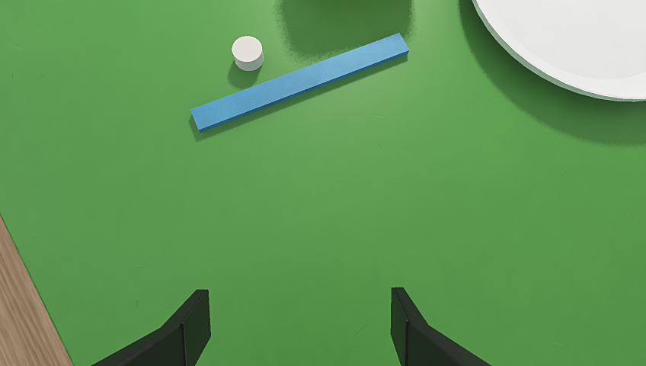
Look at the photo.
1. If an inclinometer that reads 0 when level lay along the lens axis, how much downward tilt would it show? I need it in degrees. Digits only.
74
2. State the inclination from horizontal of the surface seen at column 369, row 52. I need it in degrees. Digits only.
0
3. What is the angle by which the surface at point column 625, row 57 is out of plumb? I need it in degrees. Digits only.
90
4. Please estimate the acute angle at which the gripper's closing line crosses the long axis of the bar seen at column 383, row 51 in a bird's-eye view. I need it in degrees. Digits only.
24
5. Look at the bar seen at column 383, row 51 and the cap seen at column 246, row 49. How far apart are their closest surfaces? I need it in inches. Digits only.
0.6
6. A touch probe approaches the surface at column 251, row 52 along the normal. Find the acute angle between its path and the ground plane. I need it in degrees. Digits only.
90
